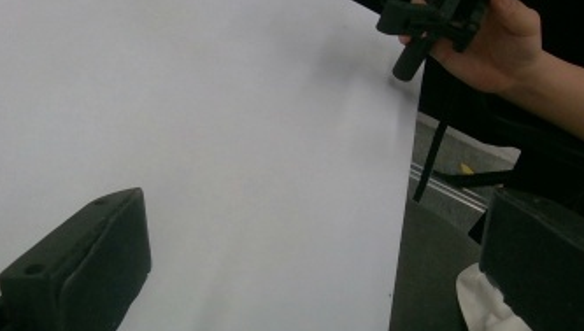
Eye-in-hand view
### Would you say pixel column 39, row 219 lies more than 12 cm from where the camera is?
Yes

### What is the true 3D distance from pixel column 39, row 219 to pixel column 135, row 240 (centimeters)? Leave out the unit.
15.5

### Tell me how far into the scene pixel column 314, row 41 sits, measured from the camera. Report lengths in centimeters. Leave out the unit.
43.0

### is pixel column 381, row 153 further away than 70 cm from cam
No

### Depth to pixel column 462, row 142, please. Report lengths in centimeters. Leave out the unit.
172.0

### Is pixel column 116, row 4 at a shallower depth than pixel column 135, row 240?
No

